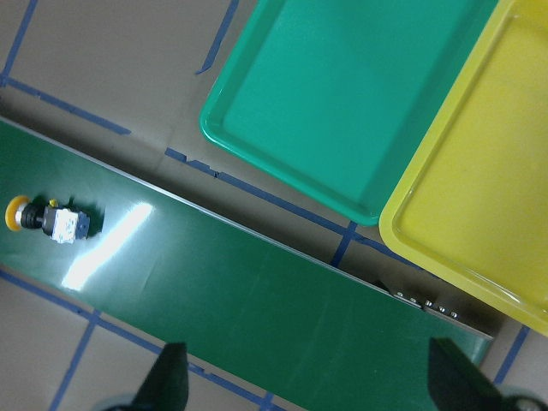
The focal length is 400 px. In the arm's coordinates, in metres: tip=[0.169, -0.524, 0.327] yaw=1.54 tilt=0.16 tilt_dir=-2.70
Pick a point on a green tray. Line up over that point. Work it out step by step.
Green tray: pixel (328, 94)
Going straight down, the gripper lands at: (306, 267)
Gap right in the picture ≈ 0.031 m
Gap up in the picture ≈ 0.198 m
Picture right, in the arm's axes = (cos(yaw), sin(yaw)) = (cos(1.54), sin(1.54)) = (0.031, 1.000)
Picture up, in the arm's axes = (-sin(yaw), cos(yaw)) = (-1.000, 0.031)
Move = gap right × picture right + gap up × picture up = 0.031 × (0.031, 1.000) + 0.198 × (-1.000, 0.031) = (-0.197, 0.037) m
Target = tip + move = (0.169, -0.524) + (-0.197, 0.037) = (-0.028, -0.487) m
Length of the move = √((-0.197)² + 0.037²) = 0.200 m
Already lined up (within 0.02 m)? 0.200 ≥ 0.02, so no
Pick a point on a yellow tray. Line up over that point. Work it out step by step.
Yellow tray: pixel (465, 214)
Going straight down, the gripper lands at: (306, 267)
Gap right in the picture ≈ 0.188 m
Gap up in the picture ≈ 0.052 m
Picture right, in the arm's axes = (cos(yaw), sin(yaw)) = (cos(1.54), sin(1.54)) = (0.031, 1.000)
Picture up, in the arm's axes = (-sin(yaw), cos(yaw)) = (-1.000, 0.031)
Move = gap right × picture right + gap up × picture up = 0.188 × (0.031, 1.000) + 0.052 × (-1.000, 0.031) = (-0.046, 0.190) m
Target = tip + move = (0.169, -0.524) + (-0.046, 0.190) = (0.123, -0.334) m
Length of the move = √((-0.046)² + 0.190²) = 0.195 m
Already lined up (within 0.02 m)? 0.195 ≥ 0.02, so no
